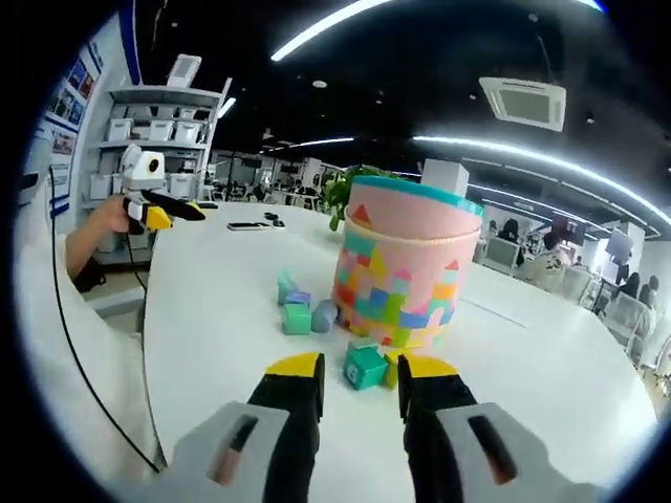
Please tell me the depth of the surface at (x=479, y=363) as seen from the camera. Answer: roughly 24.5 centimeters
Which lies at a shorter distance from the camera: the surface at (x=408, y=390) or the surface at (x=397, y=314)? Answer: the surface at (x=408, y=390)
What's the distance to the surface at (x=235, y=190) from the camera position? Answer: roughly 568.1 centimeters
Work out how far the surface at (x=224, y=371) is from the camera's viewpoint. Answer: roughly 16.2 centimeters
The surface at (x=267, y=215): less than 200 centimeters from camera? (Y/N) Answer: Y
how far away is the surface at (x=519, y=163) from the camera in this shot Answer: roughly 344.7 centimeters
